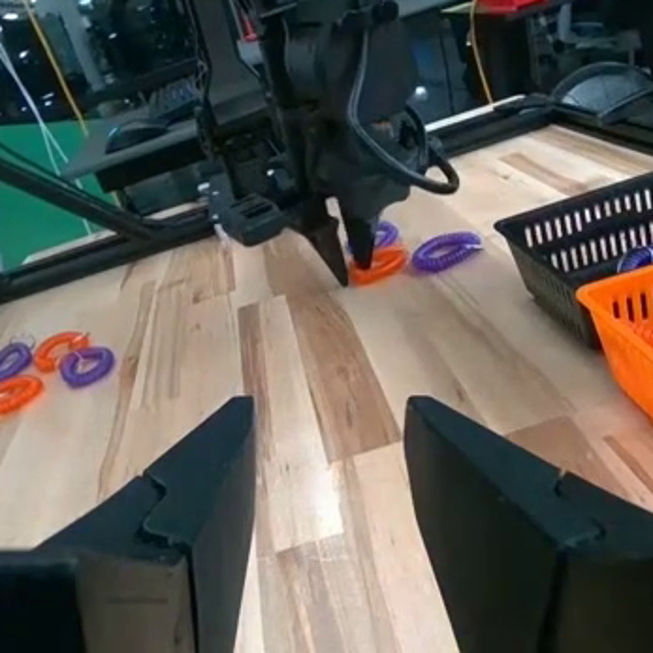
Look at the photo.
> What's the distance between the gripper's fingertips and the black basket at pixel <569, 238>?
Looks like 356 millimeters.
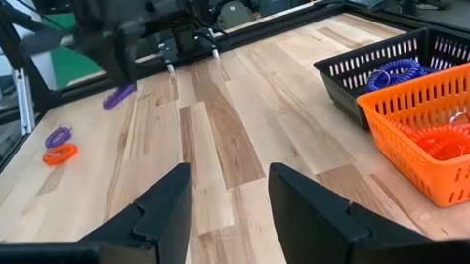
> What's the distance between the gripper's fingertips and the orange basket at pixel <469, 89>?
Looks like 317 millimeters.
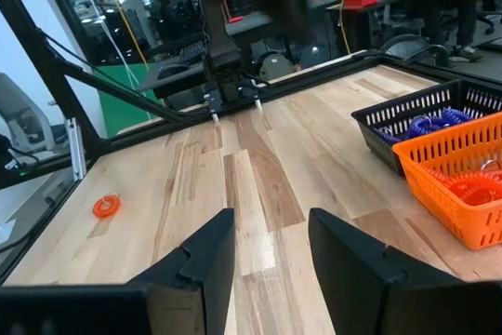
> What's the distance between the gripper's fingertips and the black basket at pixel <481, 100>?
Looks like 391 millimeters.
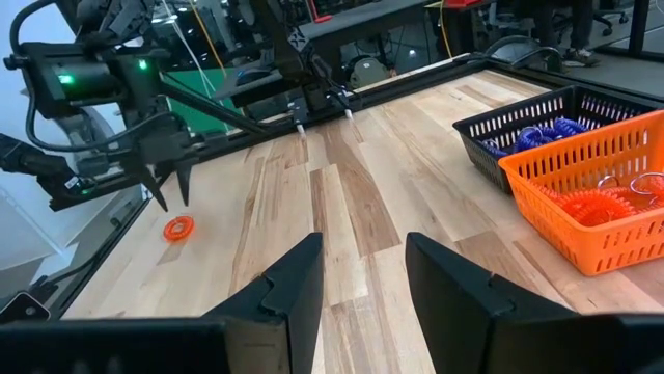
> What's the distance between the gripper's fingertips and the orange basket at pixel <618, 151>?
Looks like 316 millimeters.
